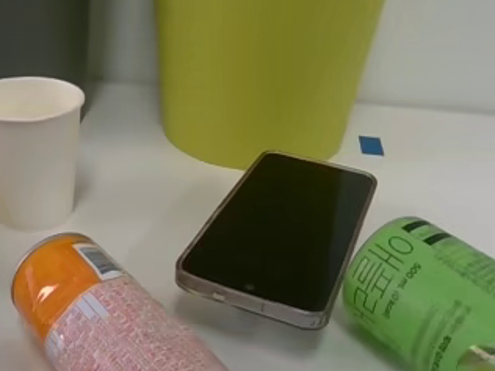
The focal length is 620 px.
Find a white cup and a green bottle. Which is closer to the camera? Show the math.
White cup: pixel (28, 141), depth: about 35.4 cm
Green bottle: pixel (453, 315), depth: about 26.5 cm
Comparison: 26.5 < 35.4
Closer: green bottle
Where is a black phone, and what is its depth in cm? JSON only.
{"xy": [289, 240], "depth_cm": 33.1}
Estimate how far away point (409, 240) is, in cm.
29.3
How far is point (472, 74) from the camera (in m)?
0.598
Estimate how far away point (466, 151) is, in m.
0.537
